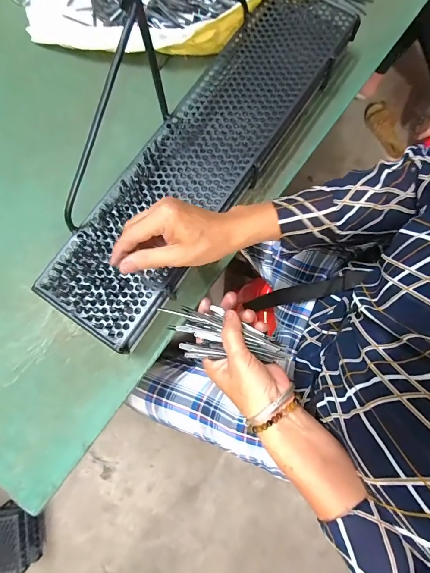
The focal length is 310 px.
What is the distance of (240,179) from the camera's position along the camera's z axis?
419 millimetres

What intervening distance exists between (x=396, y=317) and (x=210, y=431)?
34.0cm

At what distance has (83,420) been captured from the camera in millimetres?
423

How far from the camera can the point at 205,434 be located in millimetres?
493

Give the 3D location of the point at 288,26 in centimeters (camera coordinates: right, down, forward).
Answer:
(11.4, -40.1, 47.2)

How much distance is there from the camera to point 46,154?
1.668ft

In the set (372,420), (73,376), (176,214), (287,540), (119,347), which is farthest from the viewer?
(287,540)

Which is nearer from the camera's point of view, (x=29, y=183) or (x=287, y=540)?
(x=29, y=183)

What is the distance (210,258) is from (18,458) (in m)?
0.370

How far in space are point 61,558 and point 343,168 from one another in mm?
1680

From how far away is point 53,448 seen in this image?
0.414 m

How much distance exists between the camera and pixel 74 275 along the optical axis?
1.292 feet

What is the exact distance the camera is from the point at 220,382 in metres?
0.318

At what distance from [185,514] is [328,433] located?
874 millimetres

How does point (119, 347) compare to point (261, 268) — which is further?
point (261, 268)

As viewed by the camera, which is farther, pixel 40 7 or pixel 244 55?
pixel 40 7

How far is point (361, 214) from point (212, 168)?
0.678 feet

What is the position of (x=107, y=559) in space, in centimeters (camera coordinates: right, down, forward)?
(-31.9, 81.2, 93.9)

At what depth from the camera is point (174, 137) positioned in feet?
1.438

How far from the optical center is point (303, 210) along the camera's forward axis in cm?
31.8

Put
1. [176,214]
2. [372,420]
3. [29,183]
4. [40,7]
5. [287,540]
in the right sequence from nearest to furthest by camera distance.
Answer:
1. [372,420]
2. [176,214]
3. [29,183]
4. [40,7]
5. [287,540]

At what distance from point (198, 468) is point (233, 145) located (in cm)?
94.9

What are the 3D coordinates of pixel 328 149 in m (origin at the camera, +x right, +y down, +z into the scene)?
(0.484, -0.586, 1.308)
